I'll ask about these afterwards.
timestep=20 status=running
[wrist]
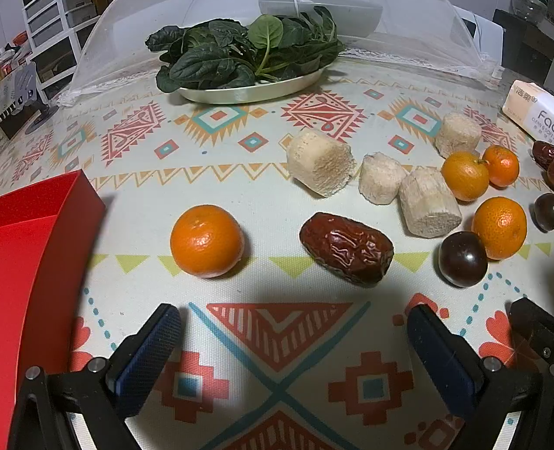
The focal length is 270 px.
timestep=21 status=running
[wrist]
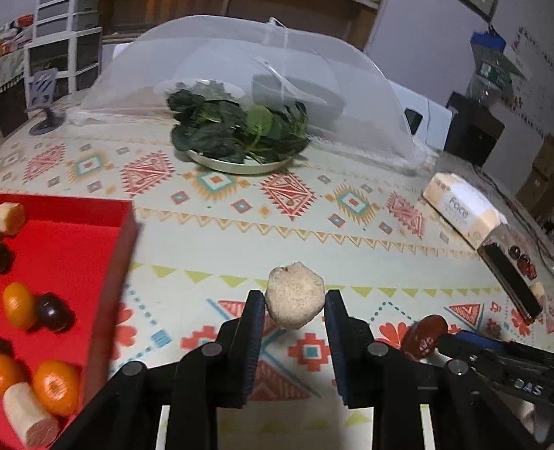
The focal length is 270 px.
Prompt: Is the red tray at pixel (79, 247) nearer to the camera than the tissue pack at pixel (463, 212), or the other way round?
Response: red tray

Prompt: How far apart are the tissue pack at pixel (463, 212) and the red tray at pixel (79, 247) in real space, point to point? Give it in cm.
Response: 50.6

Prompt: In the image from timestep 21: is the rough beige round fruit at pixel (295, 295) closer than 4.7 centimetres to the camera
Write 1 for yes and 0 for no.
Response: 0

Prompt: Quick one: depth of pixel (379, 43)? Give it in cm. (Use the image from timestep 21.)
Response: 113.5

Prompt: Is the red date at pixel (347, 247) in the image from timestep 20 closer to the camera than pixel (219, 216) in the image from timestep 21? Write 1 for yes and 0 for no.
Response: 1

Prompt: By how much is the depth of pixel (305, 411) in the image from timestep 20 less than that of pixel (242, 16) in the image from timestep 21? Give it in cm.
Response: 103.1

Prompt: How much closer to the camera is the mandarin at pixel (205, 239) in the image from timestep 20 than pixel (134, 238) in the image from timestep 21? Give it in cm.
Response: 11.8

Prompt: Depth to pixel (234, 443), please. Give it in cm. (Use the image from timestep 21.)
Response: 12.7

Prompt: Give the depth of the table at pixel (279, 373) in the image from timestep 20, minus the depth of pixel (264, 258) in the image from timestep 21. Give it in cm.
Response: -15.1

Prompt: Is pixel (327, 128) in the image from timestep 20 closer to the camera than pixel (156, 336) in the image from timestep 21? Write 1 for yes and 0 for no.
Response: 0

